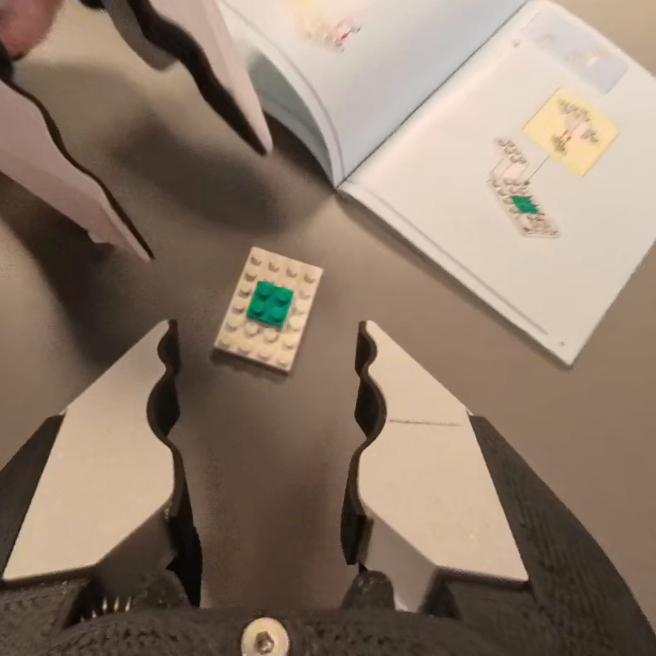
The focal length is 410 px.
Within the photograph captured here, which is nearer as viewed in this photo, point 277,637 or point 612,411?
point 277,637

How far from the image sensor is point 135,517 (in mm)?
63

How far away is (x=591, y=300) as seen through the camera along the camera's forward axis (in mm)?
204

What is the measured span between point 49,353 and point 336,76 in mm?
165

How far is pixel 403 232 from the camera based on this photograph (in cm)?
19.6

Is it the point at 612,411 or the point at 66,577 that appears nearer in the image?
the point at 66,577

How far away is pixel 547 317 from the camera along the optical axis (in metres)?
0.20

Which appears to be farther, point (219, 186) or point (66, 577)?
point (219, 186)

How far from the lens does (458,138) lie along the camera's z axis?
22.2 centimetres

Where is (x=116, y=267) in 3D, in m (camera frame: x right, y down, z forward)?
(-0.093, -0.025, 0.166)

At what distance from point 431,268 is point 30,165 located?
0.515ft

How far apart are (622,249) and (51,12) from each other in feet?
0.87

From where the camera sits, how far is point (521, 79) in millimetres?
242

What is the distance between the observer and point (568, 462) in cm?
17.6

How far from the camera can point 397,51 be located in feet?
0.66

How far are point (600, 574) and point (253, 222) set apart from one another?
0.17m

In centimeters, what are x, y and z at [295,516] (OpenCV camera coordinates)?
(-1.4, 7.1, 14.7)
